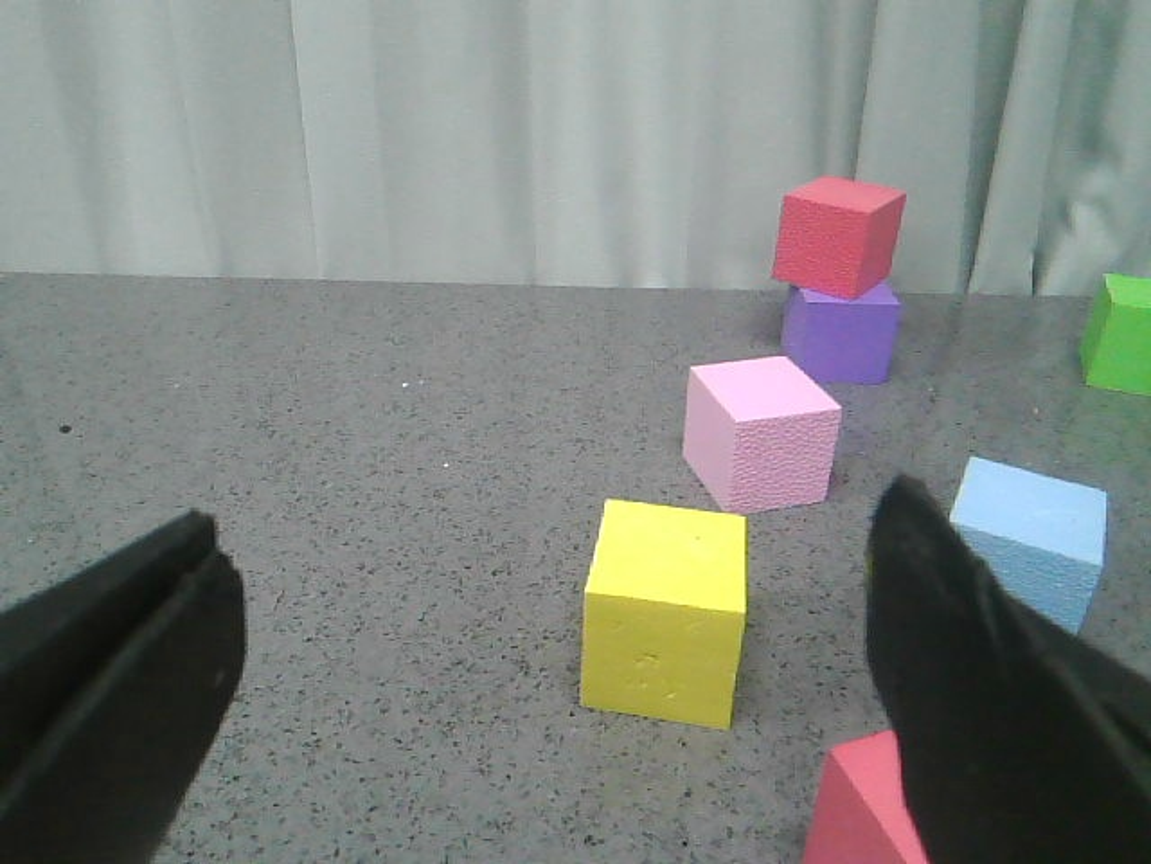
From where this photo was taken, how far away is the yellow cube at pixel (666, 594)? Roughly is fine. ~33 centimetres
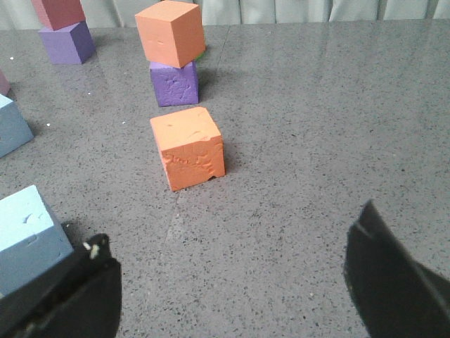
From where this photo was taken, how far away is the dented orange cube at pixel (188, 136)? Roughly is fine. ~35 centimetres
